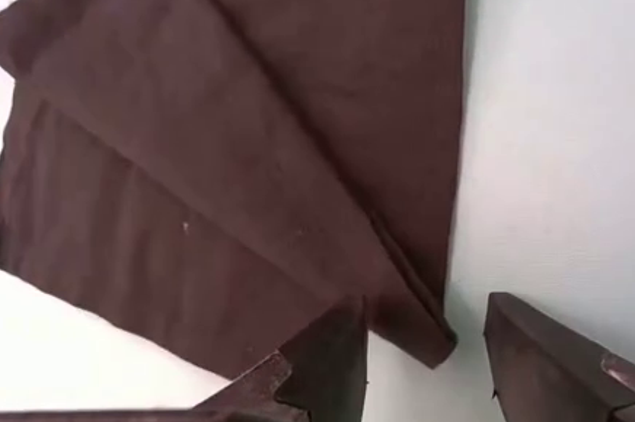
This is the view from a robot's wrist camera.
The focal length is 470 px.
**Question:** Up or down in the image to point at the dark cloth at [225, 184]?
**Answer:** Head up to aim at the dark cloth at [225, 184].

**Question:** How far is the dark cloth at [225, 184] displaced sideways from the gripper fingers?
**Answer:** 2.4 inches left, roughly.

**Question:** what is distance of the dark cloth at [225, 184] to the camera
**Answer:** Around 5.9 inches.

